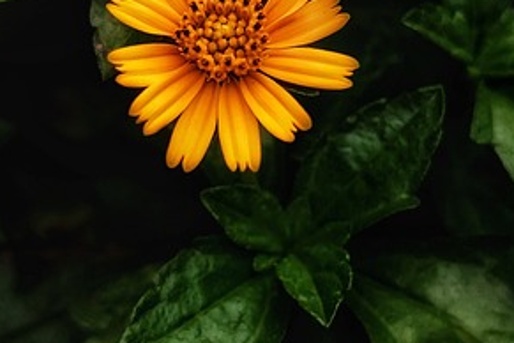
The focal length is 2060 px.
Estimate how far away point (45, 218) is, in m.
0.271
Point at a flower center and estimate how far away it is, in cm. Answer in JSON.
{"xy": [223, 36], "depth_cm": 23.2}
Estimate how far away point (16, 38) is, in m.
0.272
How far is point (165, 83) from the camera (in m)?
0.232
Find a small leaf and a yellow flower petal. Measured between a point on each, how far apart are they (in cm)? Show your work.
Small leaf: at (463, 326), depth ~ 24.4 cm
Yellow flower petal: at (311, 68), depth ~ 23.1 cm
Gap across the image ~ 3.6 cm
Depth gap = 24.4 - 23.1 = 1.3 cm
Straight-line distance = sqrt(gap across the image**2 + depth gap**2) = sqrt(3.6**2 + 1.3**2) = 3.8 cm
